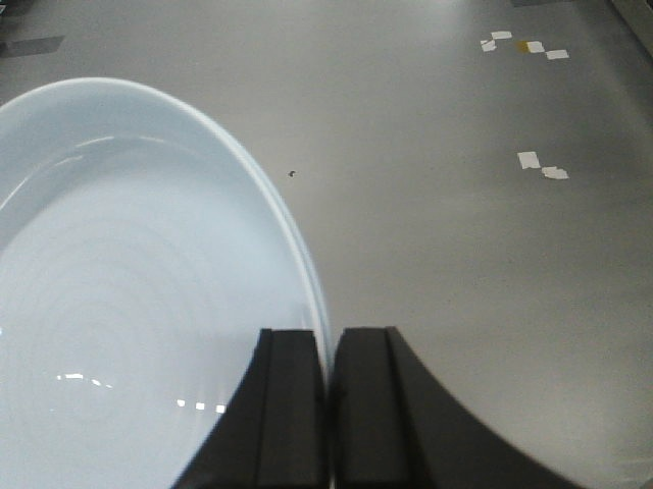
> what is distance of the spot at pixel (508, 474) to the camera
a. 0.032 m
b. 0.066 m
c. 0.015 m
b
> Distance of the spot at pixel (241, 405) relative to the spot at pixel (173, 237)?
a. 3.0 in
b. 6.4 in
a
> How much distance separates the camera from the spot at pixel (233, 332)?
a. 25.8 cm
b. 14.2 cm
b
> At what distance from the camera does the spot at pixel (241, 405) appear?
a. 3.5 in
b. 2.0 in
a
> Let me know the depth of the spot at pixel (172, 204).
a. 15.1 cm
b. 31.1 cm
a
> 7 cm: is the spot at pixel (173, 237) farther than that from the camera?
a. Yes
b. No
a
